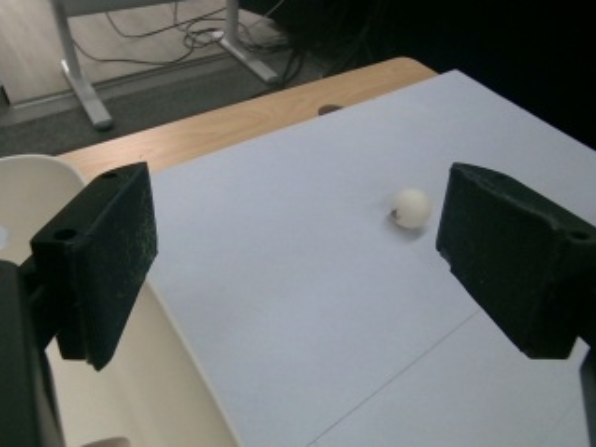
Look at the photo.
Let me know the depth of the spot at (438, 345). I need it in m. Tell me briefly.

The depth of the spot at (438, 345) is 0.340 metres.

Where along the depth axis is the ball at (412, 207), counting from the camera in m? Use a full sentence.

The distance between the lens and the ball at (412, 207) is 0.398 metres.

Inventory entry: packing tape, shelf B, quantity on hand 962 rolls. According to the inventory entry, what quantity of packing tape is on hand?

962 rolls

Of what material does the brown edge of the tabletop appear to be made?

Wood or wood laminate

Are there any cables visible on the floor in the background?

Yes, there are.

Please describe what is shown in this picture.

Two dark gripper fingers are positioned above a table with a white covering, on which a small whitish round object rests, with part of an off-white bin visible at the left.

